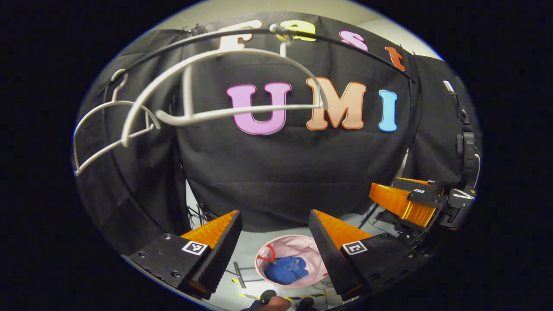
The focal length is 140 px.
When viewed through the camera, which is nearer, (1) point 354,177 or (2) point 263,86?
(2) point 263,86

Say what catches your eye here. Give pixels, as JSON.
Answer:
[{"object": "hanger", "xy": [224, 112]}]

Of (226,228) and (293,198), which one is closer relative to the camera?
(226,228)

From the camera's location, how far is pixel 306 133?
0.627m

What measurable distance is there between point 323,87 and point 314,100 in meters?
0.087

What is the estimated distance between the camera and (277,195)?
0.773 meters

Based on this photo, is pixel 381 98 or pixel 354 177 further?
pixel 354 177

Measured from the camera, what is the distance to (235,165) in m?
0.699

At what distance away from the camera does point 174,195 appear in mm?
604

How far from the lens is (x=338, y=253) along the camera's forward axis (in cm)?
6.5

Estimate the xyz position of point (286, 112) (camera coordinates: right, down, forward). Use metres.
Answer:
(0.042, -0.233, 0.589)

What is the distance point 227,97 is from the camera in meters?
0.553

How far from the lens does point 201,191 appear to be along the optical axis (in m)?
0.776

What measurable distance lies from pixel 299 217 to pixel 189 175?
0.774m

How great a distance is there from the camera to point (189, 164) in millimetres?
680

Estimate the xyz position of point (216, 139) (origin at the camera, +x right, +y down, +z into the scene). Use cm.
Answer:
(-30.3, -10.7, 63.9)

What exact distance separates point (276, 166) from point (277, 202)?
273 mm

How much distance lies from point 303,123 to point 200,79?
22.91 inches
